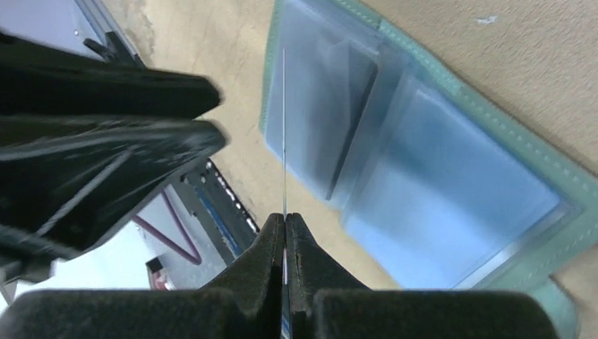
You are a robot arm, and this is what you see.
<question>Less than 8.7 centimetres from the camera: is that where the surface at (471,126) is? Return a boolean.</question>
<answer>false</answer>
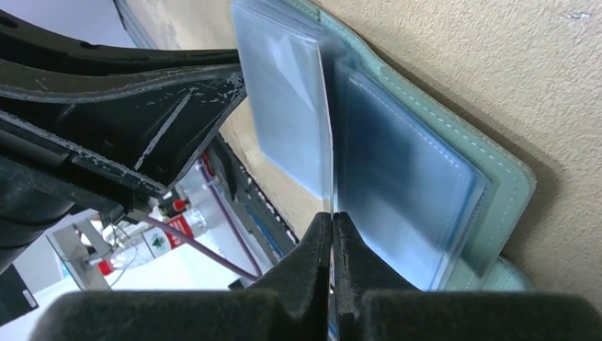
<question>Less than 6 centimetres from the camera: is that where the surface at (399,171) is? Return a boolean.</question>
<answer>false</answer>
